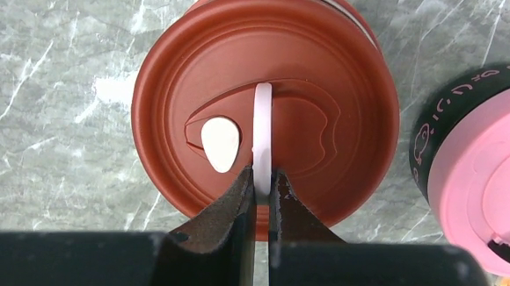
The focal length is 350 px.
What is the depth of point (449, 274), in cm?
3.2
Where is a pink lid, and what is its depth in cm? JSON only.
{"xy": [495, 162], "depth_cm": 17.8}
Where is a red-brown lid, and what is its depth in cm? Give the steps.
Position in the image: (282, 39)
Endpoints: (134, 96), (398, 113)
Apparent span = sqrt((398 - 134)^2 + (113 - 96)^2) = 265 px
True span: about 10.8 cm
Distance = focal length * true span / apparent span = 350 * 10.8 / 265 = 14.3 cm
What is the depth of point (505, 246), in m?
0.194
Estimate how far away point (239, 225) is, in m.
0.087
